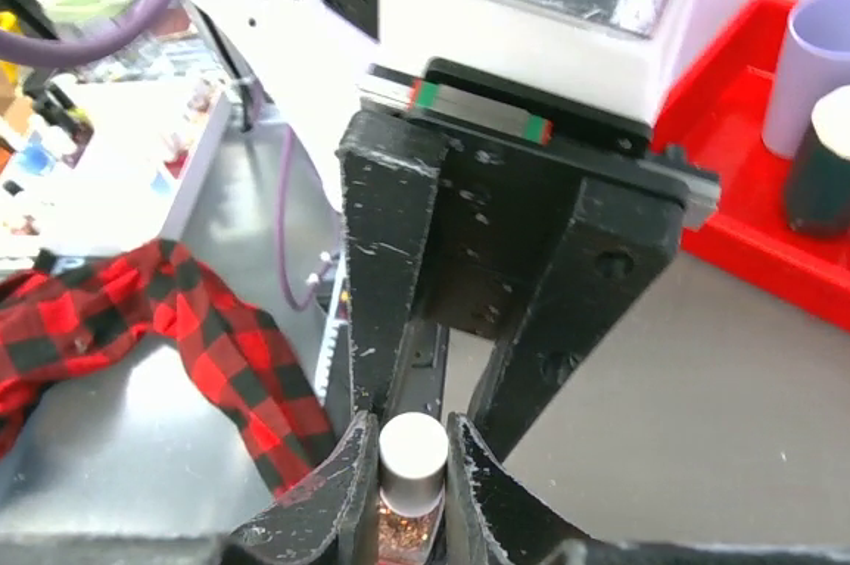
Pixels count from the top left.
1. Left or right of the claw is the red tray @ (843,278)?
Right.
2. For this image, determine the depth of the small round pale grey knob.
0.125m.
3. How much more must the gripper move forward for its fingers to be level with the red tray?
0.242m.
